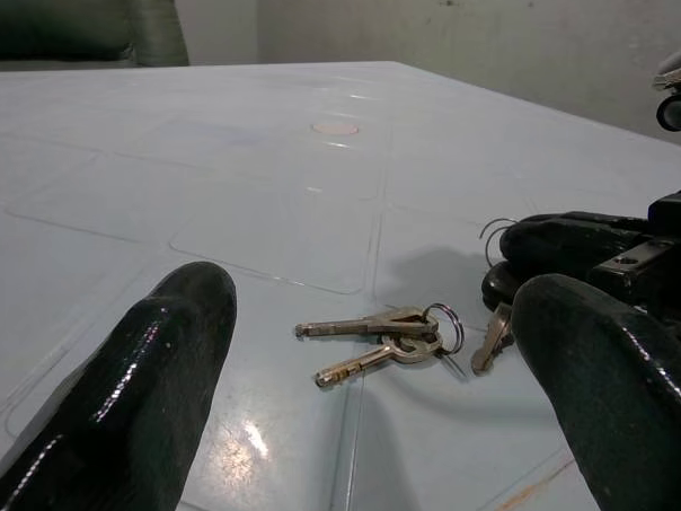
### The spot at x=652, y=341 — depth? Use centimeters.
7 centimeters

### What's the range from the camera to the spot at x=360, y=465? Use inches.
5 inches

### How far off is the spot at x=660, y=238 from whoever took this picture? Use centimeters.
16 centimeters

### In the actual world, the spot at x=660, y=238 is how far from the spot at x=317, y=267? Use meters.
0.14 meters

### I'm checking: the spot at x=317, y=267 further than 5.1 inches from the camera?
Yep

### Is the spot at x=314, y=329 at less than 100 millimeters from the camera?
Nope

